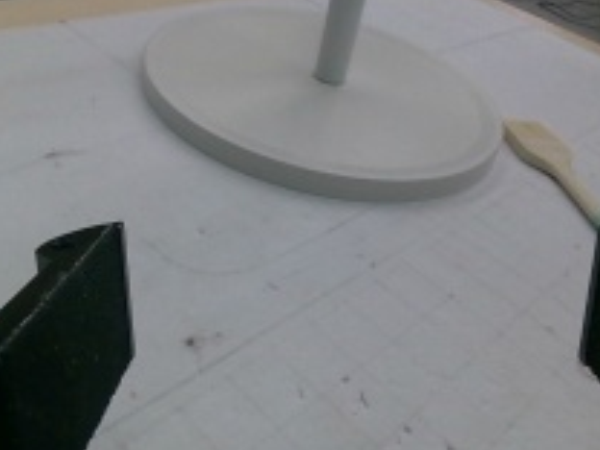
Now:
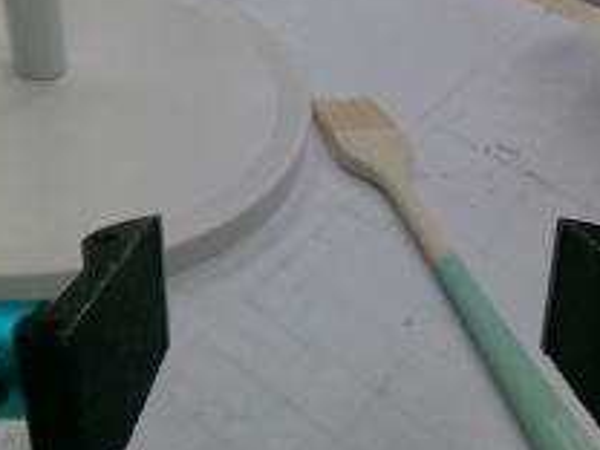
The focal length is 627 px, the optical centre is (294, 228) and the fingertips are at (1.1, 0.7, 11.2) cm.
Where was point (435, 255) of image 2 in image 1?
[592, 214]
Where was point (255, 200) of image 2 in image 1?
[476, 164]
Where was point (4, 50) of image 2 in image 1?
[310, 63]
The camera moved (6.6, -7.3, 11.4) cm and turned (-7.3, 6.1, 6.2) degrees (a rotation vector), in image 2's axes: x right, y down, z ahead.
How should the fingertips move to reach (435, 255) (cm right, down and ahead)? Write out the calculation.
Same point in image 1: (592, 214)
Lens distortion: small
Corrected for the turn = (592, 214) rotated by (7.3, -6.1, -6.2) degrees = (510, 108)
Shift in y = 108 − 255 = -147 px
Pixels from centre = 108 − 228 = -120 px
Depth = (focal length × move down − pixels from centre × move ahead) ÷ shift = (627 × (-7.3) − (-120) × 11.4) ÷ (-147) = (-4577.1 − (-1368)) ÷ (-147) = -3209.1 ÷ (-147) = 21.8 cm
Right of the camera = (x − centre x) × depth ÷ focal length = (435 − 294) × 21.8 ÷ 627 = 4.9 cm
Down from the camera = (y − centre y) × depth ÷ focal length = (255 − 228) × 21.8 ÷ 627 = 0.9 cm
From the fingertips = (right, down, depth) − fingertips = (4.9, 0.9, 21.8) − (1.1, 0.7, 11.2) = (3.8, 0.2, 10.6) cm
Between the fingers? no
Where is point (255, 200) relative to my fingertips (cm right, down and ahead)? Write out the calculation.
Same point in image 1: (476, 164)
Lens distortion: small
Corrected for the turn = (476, 164) rotated by (7.3, -6.1, -6.2) degrees = (397, 69)
Shift in x = 397 − 255 = 142 px
Pixels from centre = 397 − 294 = 103 px
Depth = (focal length × move right − pixels from centre × move ahead) ÷ shift = (627 × 6.6 − 103 × 11.4) ÷ 142 = (4138.2 − 1174.2) ÷ 142 = 2964 ÷ 142 = 20.9 cm
Right of the camera = (x − centre x) × depth ÷ focal length = (255 − 294) × 20.9 ÷ 627 = -1.3 cm
Down from the camera = (y − centre y) × depth ÷ focal length = (200 − 228) × 20.9 ÷ 627 = -0.9 cm
From the fingertips = (right, down, depth) − fingertips = (-1.3, -0.9, 20.9) − (1.1, 0.7, 11.2) = (-2.4, -1.6, 9.7) cm
Between the fingers? no
